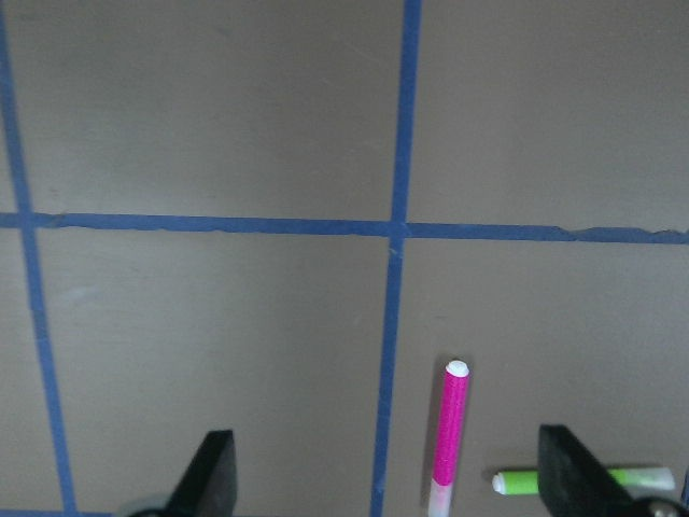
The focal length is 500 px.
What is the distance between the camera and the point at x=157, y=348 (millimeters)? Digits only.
341
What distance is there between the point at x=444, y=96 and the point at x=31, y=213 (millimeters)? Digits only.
264
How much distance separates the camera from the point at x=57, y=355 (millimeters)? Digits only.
344
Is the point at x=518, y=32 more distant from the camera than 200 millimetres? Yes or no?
Yes.
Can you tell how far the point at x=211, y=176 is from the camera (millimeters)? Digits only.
305
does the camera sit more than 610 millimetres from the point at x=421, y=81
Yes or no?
No.
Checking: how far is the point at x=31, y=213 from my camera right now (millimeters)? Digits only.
313
